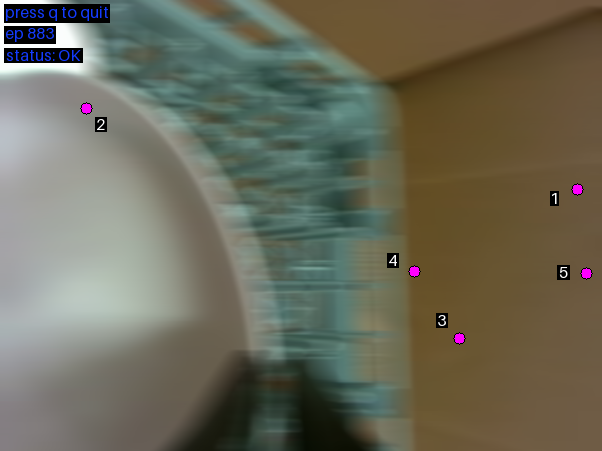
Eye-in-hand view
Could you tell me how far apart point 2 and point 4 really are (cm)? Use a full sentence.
The real-world distance between point 2 and point 4 is approximately 57.6 centimetres.
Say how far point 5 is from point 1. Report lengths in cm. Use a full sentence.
The vector from point 5 to point 1 has a length of 10.0 centimetres.
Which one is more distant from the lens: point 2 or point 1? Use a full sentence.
Checking point 2 against point 1, the farther from the camera turns out to be point 1.
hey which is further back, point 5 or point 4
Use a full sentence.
Of the pair point 5 and point 4, the one farther out is point 4.
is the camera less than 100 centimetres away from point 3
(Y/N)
Y
